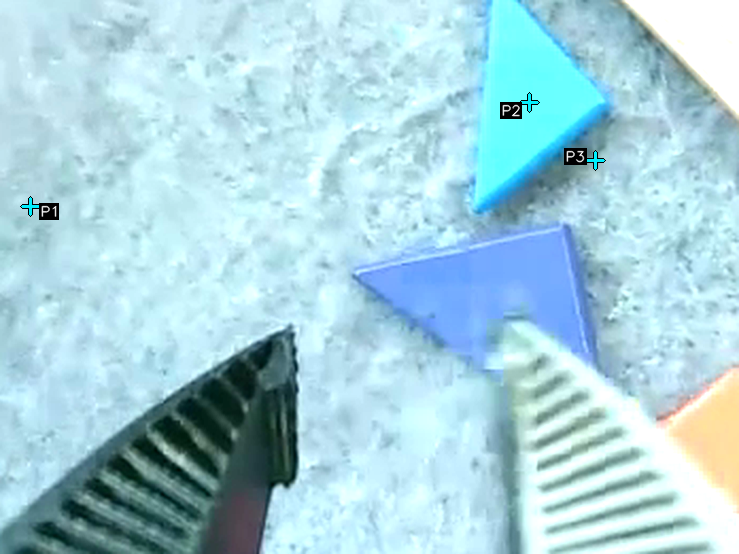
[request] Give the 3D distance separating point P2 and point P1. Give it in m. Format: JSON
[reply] {"answer_m": 0.133}
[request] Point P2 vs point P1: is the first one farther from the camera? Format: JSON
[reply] {"answer": false}
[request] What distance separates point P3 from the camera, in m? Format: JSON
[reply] {"answer_m": 0.197}
